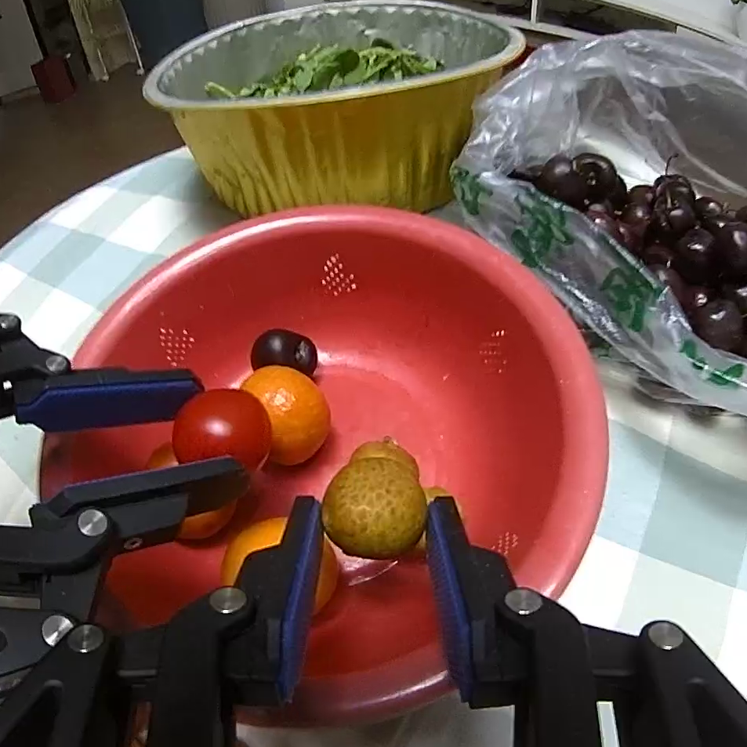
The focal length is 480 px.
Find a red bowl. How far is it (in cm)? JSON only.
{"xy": [447, 349], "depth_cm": 20.7}
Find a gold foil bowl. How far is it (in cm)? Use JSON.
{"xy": [381, 144], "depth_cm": 22.1}
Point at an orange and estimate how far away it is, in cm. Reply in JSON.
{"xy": [294, 402], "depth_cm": 17.3}
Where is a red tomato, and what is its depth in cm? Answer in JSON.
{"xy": [224, 420], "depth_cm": 13.8}
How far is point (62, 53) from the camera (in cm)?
190.3
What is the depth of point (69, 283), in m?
0.28
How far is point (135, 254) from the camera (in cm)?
29.1
